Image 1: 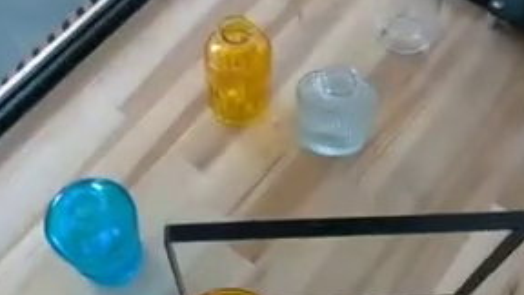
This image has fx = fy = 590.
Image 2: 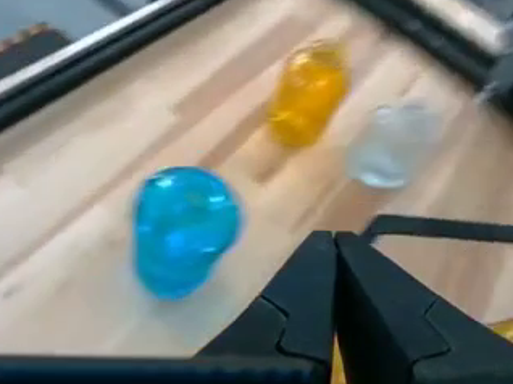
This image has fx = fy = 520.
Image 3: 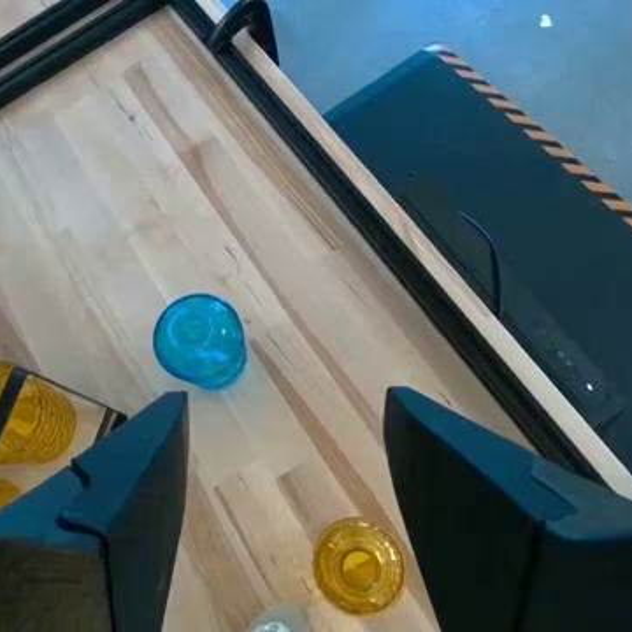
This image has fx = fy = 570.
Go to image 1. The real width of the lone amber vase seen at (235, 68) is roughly 0.059m.
